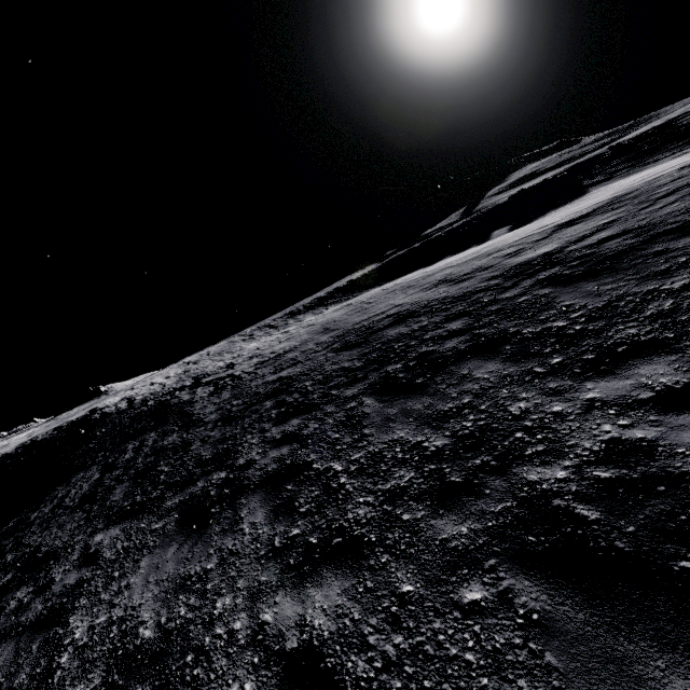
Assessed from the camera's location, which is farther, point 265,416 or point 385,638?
point 265,416

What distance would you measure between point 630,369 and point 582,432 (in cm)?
112

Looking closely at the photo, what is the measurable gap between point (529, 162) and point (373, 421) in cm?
9592

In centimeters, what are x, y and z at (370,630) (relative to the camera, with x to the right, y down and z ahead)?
(21, 235, 284)

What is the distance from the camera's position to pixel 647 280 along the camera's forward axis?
5.32 m

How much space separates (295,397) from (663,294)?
7.12m

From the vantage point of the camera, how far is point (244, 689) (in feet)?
9.60

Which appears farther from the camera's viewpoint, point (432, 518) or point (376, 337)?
point (376, 337)

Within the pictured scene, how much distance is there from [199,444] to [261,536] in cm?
525

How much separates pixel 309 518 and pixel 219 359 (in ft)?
62.8

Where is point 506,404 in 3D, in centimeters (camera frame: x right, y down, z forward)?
(207, 77, 443)

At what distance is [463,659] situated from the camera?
2369 mm

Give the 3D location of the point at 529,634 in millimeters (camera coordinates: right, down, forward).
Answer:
(1230, 1926, 2295)

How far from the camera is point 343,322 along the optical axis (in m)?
14.5

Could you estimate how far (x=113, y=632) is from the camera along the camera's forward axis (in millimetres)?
4355

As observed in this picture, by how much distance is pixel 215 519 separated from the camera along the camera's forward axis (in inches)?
217

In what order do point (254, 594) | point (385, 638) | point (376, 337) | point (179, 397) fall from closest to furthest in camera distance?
point (385, 638) < point (254, 594) < point (376, 337) < point (179, 397)

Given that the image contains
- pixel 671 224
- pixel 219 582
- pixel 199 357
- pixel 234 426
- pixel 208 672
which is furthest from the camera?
pixel 199 357

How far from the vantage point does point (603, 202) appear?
1162 cm

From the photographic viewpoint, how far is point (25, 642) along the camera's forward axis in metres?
5.07

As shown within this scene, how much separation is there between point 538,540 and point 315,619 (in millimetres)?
2094

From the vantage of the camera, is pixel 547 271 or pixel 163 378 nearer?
pixel 547 271

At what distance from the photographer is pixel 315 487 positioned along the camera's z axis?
492 cm
